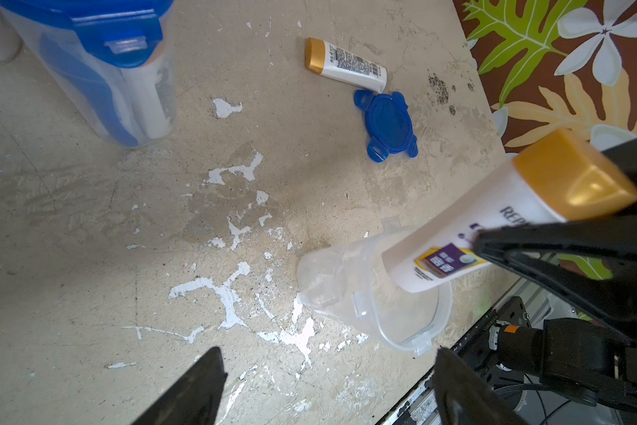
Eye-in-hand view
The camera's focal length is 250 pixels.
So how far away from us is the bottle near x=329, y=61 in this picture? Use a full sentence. The bottle near x=329, y=61 has a depth from the camera of 321 mm.
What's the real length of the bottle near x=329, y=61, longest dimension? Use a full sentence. The true length of the bottle near x=329, y=61, not its pixel size, is 120 mm.
